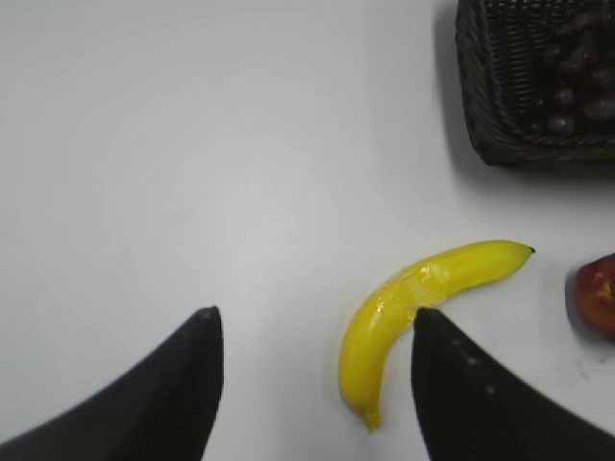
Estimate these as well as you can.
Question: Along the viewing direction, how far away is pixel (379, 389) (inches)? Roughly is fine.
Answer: Close to 14 in.

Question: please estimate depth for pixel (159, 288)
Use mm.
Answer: 390 mm, roughly.

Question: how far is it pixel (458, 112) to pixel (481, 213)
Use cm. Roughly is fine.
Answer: Close to 9 cm.

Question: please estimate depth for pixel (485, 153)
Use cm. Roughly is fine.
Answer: The depth is 39 cm.

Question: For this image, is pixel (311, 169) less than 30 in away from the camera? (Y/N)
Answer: Y

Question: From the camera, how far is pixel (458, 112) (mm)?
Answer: About 426 mm.

